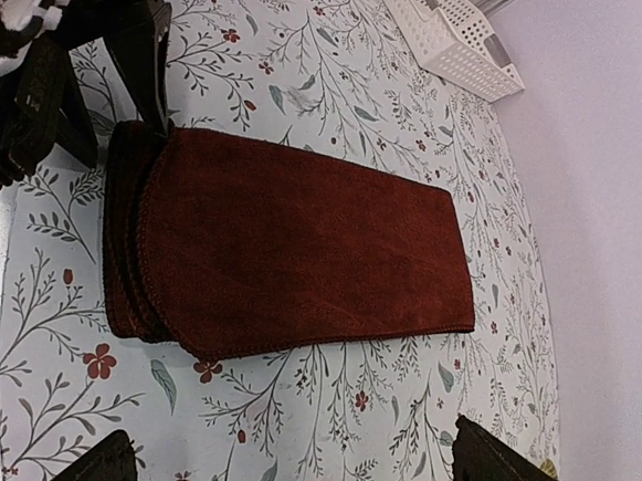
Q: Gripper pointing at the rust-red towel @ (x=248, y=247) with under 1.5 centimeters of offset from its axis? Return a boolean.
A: False
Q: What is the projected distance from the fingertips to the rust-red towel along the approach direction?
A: Looking down the gripper's axis, the fingertips are behind the rust-red towel by 15.0 centimeters.
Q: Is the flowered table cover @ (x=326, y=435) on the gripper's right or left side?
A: The side of the gripper that the flowered table cover is on is the right.
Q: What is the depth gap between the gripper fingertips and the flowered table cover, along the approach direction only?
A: The approach depth from the fingertips to the flowered table cover is about 10.4 centimeters.
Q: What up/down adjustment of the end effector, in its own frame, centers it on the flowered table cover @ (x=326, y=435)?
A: The up/down move of the end effector in its own frame that lines it up with the flowered table cover @ (x=326, y=435) is 12.5 centimeters down.
